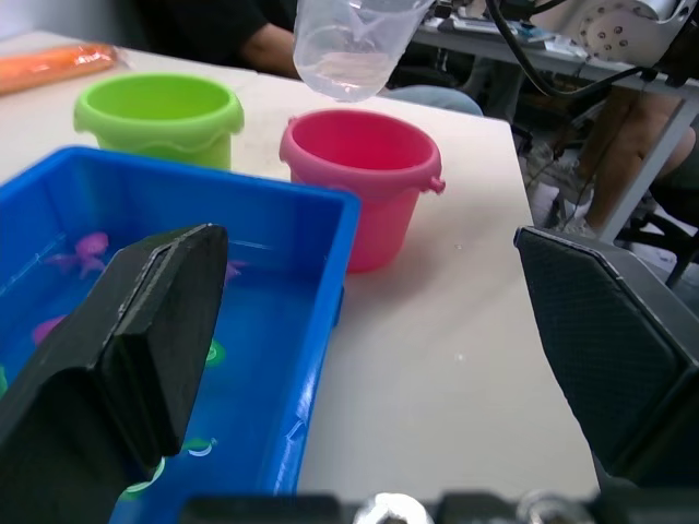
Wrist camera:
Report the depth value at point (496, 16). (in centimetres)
31.0
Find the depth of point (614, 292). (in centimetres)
6.5
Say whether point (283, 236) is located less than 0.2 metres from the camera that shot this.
no
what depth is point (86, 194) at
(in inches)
11.3
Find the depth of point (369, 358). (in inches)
10.6
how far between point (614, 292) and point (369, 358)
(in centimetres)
21.3
